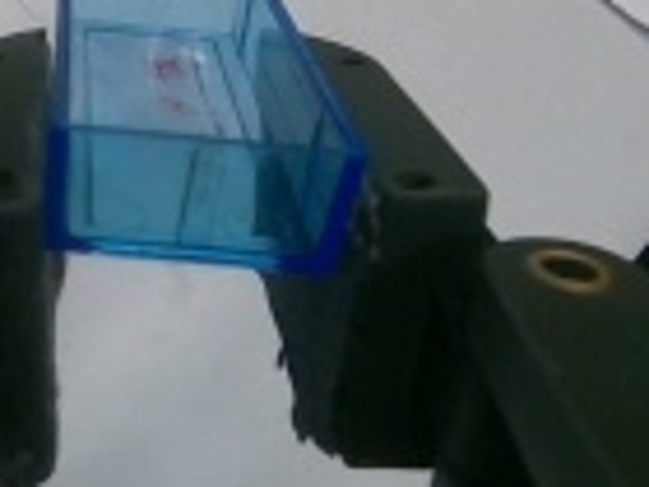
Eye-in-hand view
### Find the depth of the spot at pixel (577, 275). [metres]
about 0.089 metres

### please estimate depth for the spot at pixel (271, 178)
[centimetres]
about 9.2 centimetres

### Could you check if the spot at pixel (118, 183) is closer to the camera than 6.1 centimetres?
no

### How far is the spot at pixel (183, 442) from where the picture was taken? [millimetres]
about 177 millimetres

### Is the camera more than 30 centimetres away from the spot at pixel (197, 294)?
no

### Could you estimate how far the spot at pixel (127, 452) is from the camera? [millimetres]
about 173 millimetres

